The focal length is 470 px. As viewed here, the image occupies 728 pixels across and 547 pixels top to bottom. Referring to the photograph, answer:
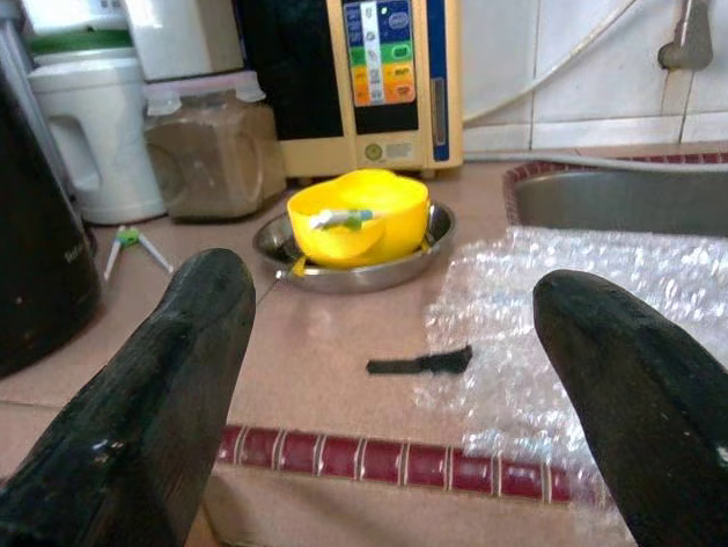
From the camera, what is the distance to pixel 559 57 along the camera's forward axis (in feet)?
1.954

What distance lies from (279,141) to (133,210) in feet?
0.594

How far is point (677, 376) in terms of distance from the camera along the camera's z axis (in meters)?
0.065

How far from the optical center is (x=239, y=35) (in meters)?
0.507

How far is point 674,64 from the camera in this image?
55.7 centimetres

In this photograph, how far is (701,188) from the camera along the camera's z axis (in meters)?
0.548

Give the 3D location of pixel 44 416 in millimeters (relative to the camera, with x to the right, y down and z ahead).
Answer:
(-176, 79, 259)

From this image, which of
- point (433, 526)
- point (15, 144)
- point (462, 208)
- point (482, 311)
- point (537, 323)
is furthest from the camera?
point (462, 208)

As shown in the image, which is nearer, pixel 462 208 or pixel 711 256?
pixel 711 256

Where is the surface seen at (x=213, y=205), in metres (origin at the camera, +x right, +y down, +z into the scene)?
(-0.157, -0.070, 0.487)

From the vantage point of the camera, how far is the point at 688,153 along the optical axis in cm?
56.6

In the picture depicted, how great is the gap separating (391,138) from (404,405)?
0.363 m

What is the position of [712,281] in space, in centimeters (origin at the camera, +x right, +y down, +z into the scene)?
(16.5, 0.4, 21.8)

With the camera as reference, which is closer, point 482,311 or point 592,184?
point 482,311

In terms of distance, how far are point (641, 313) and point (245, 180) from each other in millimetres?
448

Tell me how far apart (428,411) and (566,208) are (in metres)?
0.456

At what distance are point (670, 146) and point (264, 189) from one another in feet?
1.699

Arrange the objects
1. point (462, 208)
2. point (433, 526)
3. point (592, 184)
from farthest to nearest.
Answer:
point (592, 184) > point (462, 208) > point (433, 526)

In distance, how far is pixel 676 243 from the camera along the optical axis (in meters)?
0.238

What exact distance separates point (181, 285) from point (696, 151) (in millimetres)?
676

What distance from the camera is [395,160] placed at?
533 mm

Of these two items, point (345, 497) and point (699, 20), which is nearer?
point (345, 497)

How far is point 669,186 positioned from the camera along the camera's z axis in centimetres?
55.6
